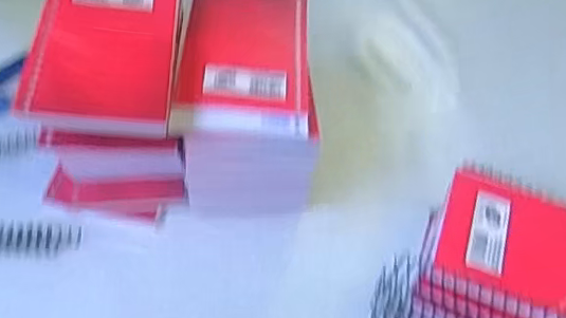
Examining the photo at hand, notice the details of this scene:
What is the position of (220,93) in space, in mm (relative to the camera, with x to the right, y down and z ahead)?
(-38, -40, 362)

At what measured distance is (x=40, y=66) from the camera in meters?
0.322

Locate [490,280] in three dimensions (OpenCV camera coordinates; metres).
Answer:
(0.109, 0.064, 0.337)

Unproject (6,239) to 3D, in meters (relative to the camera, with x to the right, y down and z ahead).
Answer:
(-0.181, 0.053, 0.388)

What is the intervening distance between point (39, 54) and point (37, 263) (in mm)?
139

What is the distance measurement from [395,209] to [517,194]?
0.286 feet

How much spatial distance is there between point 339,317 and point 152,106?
17.3 centimetres

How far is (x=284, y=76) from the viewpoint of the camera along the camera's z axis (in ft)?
1.216

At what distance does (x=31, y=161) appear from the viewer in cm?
42.1

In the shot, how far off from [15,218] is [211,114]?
6.33 inches

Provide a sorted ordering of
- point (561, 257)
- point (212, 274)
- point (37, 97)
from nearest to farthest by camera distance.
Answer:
point (37, 97) < point (561, 257) < point (212, 274)

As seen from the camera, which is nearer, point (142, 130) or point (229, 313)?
point (142, 130)

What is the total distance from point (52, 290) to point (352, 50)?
1.142ft

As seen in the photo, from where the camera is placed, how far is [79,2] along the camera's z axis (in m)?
0.360

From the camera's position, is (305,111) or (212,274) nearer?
(305,111)

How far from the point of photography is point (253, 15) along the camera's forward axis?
408 mm

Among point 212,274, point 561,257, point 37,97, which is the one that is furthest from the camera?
point 212,274

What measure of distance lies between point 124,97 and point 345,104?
0.740ft

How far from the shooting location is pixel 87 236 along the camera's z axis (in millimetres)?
397

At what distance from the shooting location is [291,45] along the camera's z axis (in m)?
0.396

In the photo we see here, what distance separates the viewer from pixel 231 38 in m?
0.392

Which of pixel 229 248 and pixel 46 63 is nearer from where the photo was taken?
pixel 46 63

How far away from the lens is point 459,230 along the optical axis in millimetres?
359
